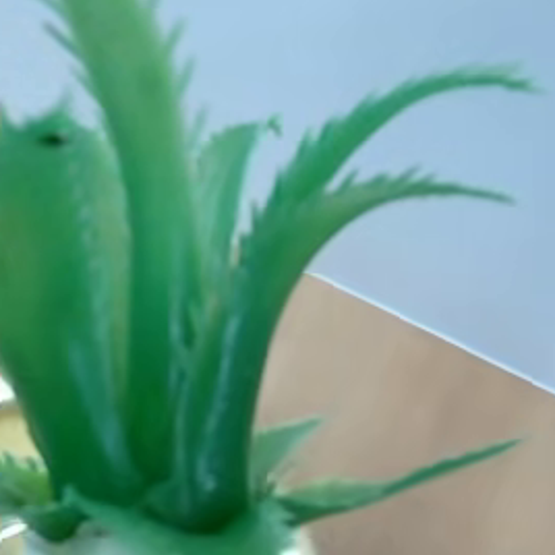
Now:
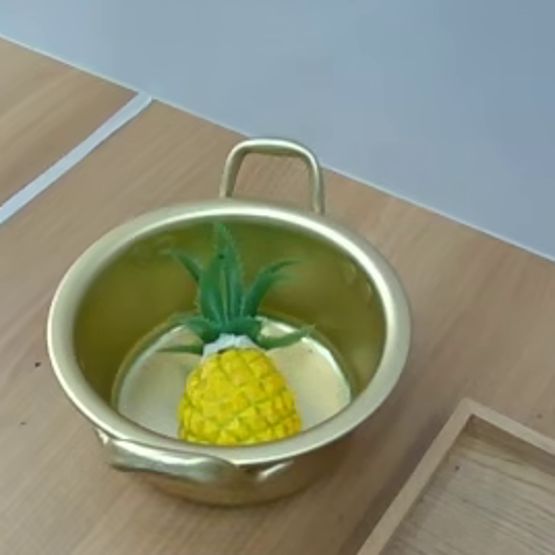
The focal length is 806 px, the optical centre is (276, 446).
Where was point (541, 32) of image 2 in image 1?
[542, 95]
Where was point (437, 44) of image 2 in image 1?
[372, 91]
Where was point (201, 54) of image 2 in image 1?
[22, 59]
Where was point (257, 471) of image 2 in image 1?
out of view
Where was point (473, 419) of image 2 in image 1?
out of view
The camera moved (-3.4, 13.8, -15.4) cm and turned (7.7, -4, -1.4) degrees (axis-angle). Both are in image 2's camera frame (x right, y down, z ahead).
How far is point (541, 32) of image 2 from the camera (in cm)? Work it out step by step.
Same point in image 1: (542, 95)
Lens distortion: too large to triangulate
Estimated depth ≈ 40.0 cm
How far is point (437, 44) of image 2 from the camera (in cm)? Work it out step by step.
Same point in image 1: (372, 91)
Lens distortion: small
Corrected for the turn = (372, 91) rotated by (-7.7, 4, 1.4) degrees = (431, 214)
Parallax in y = 214 − 44 = 170 px
Pixels from centre = 214 − 446 = -232 px
Depth = (focal length × move down − pixels from centre × move ahead) / parallax = (806 × 13.8 − (-232) × (-15.4)) / 170 = (11122.8 − 3572.8) / 170 = 7550 / 170 = 44.4 cm
